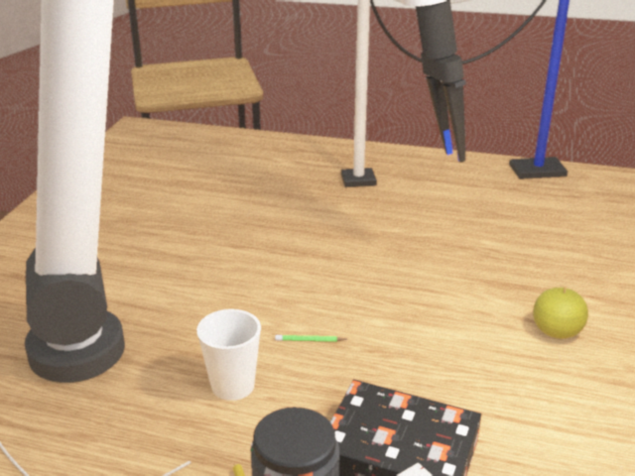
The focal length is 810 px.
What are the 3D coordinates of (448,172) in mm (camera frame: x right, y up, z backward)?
(250, 125, -1555)

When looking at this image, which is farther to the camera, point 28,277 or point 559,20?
point 559,20

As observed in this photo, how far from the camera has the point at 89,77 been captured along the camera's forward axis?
87.4 centimetres

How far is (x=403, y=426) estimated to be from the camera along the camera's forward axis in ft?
2.996

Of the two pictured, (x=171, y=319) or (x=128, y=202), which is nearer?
(x=171, y=319)

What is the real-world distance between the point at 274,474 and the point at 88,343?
39.2cm

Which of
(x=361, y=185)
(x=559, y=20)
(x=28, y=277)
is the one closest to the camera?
(x=28, y=277)

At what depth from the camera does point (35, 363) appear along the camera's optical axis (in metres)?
1.032

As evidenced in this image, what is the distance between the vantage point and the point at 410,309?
1.177 meters

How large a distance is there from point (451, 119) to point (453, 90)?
4.1 cm

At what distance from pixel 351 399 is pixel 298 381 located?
0.113 meters

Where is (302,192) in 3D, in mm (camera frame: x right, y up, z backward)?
(-28, 83, -1484)

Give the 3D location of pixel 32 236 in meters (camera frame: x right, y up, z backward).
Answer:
(-0.483, 0.003, -1.352)

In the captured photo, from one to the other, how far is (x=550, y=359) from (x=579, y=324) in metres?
0.061

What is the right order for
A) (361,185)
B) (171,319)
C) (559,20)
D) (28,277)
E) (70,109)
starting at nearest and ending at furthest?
1. (70,109)
2. (28,277)
3. (171,319)
4. (559,20)
5. (361,185)

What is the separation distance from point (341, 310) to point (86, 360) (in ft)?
1.200

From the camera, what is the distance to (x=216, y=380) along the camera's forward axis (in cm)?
99.5

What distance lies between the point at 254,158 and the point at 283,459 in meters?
0.931

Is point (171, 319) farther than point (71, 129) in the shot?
Yes

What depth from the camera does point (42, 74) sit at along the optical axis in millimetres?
880

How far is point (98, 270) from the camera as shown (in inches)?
41.26

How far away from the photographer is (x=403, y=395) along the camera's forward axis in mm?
958

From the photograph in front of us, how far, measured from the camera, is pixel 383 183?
1.513 metres
